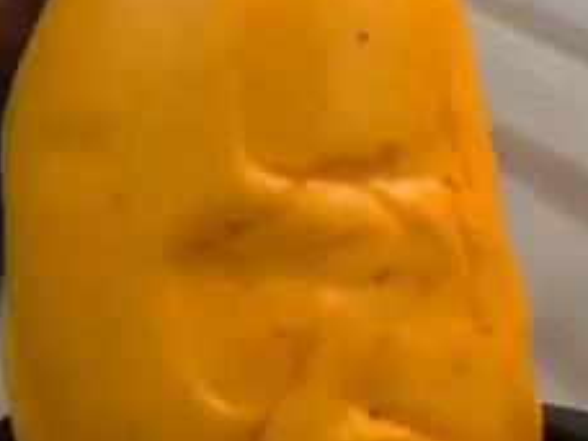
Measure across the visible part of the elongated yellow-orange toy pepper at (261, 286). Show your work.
Real size ~ 4.8 cm
Endpoints: (5, 290), (518, 284)
Size in the image = sqrt((518 - 5)**2 + (290 - 284)**2) = 513 px
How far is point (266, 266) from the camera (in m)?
0.070
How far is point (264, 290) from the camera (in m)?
0.070
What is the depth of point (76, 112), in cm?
7.3
